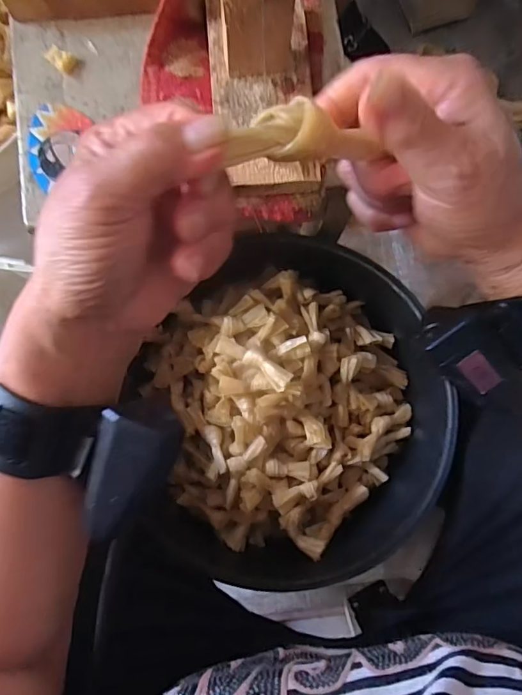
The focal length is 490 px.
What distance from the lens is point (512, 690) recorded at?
0.716 ft

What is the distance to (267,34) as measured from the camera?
314 mm

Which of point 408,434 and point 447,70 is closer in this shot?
point 447,70

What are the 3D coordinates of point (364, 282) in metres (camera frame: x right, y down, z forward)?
(0.109, -0.069, 0.515)

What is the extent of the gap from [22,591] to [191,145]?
0.221m

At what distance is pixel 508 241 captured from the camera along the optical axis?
216mm

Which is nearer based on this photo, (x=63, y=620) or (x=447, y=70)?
(x=447, y=70)

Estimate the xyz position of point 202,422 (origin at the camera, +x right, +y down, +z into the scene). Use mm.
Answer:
(-57, 73, 471)

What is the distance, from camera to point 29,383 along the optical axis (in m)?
0.210

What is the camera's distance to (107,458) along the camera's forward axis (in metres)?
0.217

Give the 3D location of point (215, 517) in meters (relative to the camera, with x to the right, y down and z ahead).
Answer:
(-0.044, 0.165, 0.473)

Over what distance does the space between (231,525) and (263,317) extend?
8.05 inches

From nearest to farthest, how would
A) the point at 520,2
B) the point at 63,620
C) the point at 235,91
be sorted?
the point at 63,620, the point at 235,91, the point at 520,2

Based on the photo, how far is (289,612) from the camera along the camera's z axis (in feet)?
2.348

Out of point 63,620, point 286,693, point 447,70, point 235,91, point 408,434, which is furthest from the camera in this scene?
point 408,434

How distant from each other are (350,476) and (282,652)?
0.252 meters

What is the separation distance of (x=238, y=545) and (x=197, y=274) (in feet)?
1.126

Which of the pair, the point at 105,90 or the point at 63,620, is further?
the point at 105,90

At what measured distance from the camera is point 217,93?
1.135 ft

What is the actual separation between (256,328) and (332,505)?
19.4 centimetres

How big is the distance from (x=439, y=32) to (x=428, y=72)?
2.936 feet

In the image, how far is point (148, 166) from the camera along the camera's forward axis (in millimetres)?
169

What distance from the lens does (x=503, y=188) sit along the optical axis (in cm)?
20.0
